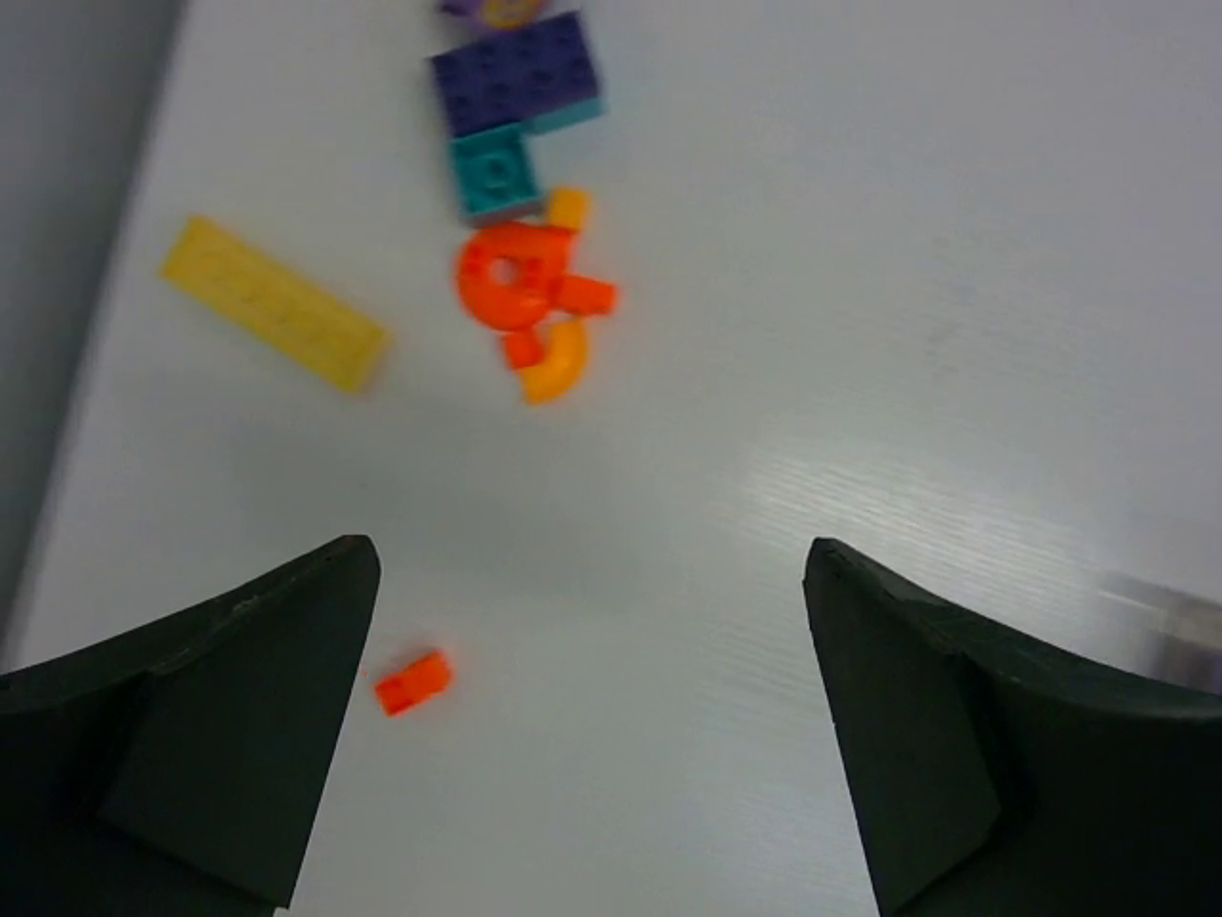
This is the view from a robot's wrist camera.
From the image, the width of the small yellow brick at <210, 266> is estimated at 29 mm.
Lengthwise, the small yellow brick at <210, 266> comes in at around 99 mm.
